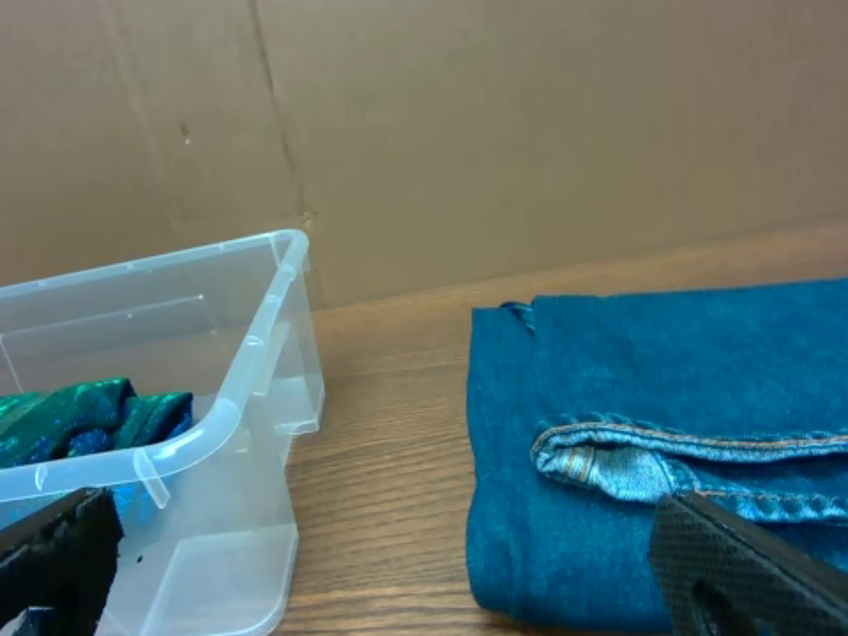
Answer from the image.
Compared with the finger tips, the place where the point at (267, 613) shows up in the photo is lower.
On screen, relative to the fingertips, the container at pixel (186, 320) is higher.
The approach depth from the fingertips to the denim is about 0.192 m.
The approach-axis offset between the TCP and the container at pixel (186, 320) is 0.360 m.
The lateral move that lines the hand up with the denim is 0.203 m right.
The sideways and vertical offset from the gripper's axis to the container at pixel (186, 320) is 0.167 m left and 0.131 m down.
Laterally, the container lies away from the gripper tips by 0.167 m left.
